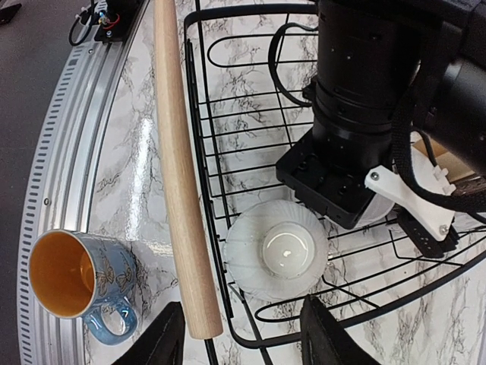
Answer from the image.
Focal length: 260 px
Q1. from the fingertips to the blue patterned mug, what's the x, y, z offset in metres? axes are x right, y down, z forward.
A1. (-0.201, 0.067, 0.185)

